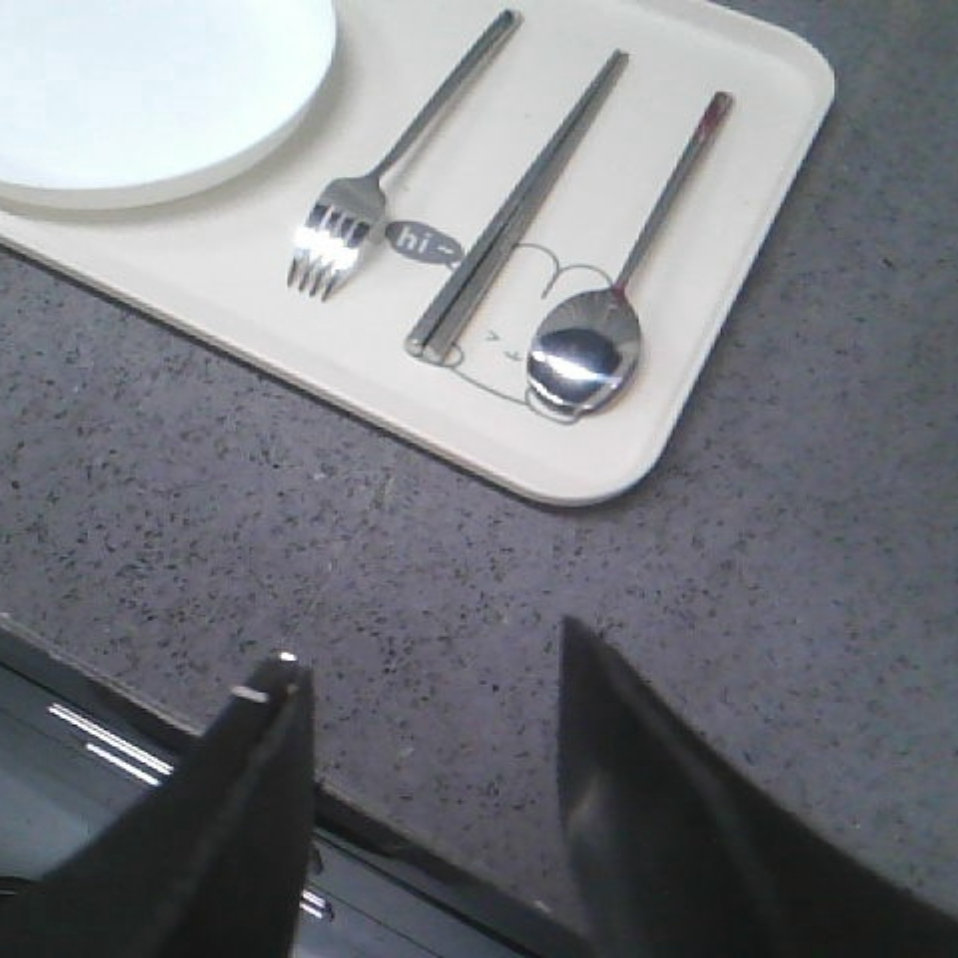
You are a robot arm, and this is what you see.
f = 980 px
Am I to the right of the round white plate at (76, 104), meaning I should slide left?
Yes
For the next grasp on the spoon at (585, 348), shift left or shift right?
Right
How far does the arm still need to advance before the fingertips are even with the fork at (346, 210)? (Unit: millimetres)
268 mm
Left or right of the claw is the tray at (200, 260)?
Left
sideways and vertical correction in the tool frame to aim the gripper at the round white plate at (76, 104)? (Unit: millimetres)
Left by 142 mm, up by 64 mm
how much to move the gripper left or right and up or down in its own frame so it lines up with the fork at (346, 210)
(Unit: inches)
Left by 1.3 in, up by 1.1 in
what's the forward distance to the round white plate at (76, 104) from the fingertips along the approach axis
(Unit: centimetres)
31.7 cm
